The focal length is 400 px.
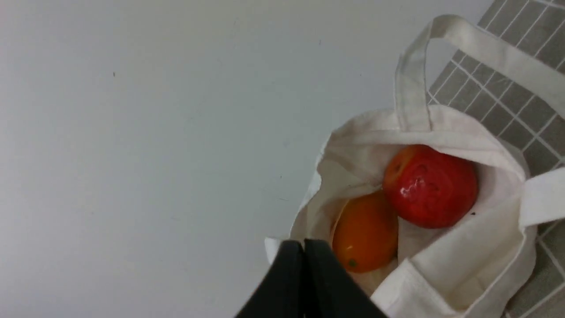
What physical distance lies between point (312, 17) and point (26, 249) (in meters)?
0.589

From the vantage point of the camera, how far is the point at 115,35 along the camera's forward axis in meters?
0.519

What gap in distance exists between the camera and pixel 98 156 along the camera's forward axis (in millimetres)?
595

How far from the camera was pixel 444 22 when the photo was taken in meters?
0.300

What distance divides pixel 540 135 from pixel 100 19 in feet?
1.650

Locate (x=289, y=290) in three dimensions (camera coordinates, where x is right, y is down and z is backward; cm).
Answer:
(0.0, 2.7, -8.6)

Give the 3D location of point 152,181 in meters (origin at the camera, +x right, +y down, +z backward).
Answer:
(-0.212, 0.024, -0.616)

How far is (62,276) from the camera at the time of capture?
69.4cm

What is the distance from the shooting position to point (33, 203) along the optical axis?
62.8 cm

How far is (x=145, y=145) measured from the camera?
1.934 ft

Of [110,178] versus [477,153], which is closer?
[477,153]

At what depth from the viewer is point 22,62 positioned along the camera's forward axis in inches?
20.87

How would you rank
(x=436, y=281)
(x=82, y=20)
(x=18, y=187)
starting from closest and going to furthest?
(x=436, y=281) → (x=82, y=20) → (x=18, y=187)

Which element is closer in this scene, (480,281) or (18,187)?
(480,281)

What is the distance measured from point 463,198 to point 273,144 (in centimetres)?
34.5

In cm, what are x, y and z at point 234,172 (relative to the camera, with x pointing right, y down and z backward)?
(-8.6, 0.9, -61.3)

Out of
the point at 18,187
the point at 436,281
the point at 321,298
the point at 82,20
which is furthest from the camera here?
the point at 18,187

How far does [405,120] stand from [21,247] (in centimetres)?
67.2

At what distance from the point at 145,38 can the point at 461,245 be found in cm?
45.7

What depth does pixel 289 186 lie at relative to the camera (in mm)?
627

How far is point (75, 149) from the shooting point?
58.9 centimetres

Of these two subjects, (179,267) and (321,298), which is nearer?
(321,298)
